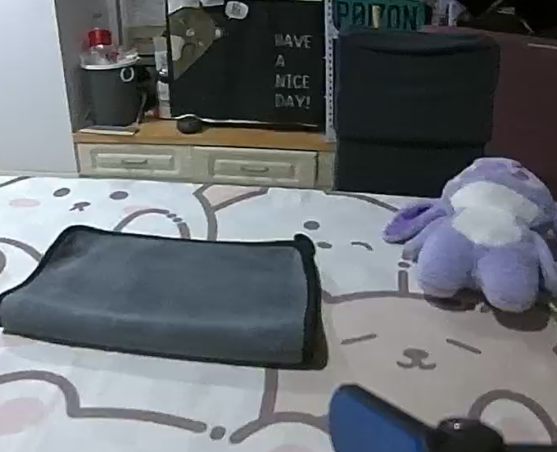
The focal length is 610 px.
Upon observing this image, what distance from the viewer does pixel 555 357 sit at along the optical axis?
0.536 m

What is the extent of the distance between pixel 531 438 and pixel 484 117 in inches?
41.35

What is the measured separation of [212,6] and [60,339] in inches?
75.62

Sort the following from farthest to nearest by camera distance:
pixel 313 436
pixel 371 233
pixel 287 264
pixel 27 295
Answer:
pixel 371 233 → pixel 287 264 → pixel 27 295 → pixel 313 436

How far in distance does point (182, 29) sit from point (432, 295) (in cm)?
193.0

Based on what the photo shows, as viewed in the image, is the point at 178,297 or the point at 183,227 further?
the point at 183,227

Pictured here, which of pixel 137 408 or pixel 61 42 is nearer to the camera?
pixel 137 408

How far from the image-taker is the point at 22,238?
0.697 metres

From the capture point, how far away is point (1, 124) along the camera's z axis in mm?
2398

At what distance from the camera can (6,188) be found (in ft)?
2.691

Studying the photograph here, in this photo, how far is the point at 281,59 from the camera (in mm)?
2267

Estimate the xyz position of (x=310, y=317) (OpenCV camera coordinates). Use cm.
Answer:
(3.0, 8.1, 54.5)

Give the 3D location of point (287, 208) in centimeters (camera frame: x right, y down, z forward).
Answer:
(1.1, -2.2, 77.6)

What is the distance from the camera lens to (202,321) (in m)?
0.539

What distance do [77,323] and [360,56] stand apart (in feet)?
3.161

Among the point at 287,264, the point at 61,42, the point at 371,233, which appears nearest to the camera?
the point at 287,264

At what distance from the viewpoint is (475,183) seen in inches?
26.27

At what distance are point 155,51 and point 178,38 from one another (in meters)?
0.269

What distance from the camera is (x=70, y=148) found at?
2432 mm

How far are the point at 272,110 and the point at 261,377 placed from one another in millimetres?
1944

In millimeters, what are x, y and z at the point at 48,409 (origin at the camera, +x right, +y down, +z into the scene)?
(-184, 152, 458)

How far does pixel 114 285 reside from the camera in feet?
1.964
